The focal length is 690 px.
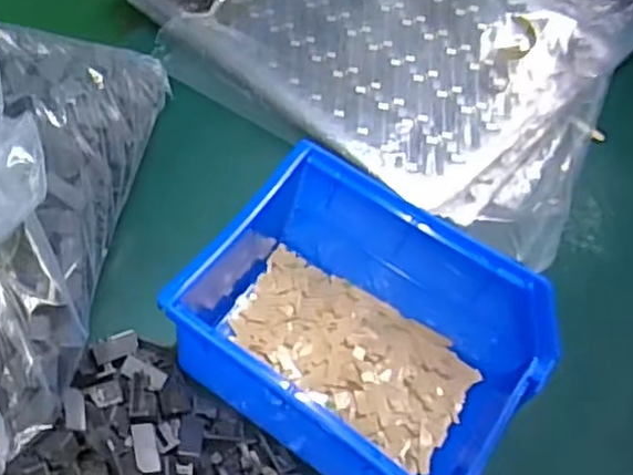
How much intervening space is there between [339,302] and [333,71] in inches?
5.88

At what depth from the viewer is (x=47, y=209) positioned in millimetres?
264

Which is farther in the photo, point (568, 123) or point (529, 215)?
point (568, 123)

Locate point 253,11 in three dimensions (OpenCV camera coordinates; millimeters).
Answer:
(-42, -141, 437)

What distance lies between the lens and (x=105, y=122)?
31.3 cm

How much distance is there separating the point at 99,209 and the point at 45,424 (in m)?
0.10

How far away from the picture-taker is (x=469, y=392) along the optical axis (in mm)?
339

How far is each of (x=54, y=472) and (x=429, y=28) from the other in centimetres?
34.3

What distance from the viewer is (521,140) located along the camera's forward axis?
42.8 cm

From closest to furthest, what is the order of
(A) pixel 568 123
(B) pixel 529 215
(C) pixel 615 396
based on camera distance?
(C) pixel 615 396 → (B) pixel 529 215 → (A) pixel 568 123

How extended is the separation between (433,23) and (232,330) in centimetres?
24.5

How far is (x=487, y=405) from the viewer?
326mm

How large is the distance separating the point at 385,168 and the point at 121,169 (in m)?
0.15

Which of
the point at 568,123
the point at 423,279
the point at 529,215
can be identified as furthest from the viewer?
the point at 568,123

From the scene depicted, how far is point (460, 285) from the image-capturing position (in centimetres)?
32.0

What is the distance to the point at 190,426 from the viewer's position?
0.29m

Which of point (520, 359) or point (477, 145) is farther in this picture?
point (477, 145)

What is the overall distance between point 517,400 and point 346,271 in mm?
94

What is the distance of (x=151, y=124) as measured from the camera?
357mm

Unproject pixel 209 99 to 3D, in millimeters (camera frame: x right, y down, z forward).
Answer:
(-64, -81, 402)

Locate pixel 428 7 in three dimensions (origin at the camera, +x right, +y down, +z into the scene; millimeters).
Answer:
(66, -146, 470)

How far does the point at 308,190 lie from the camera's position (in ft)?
1.08

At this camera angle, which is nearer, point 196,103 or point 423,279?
point 423,279
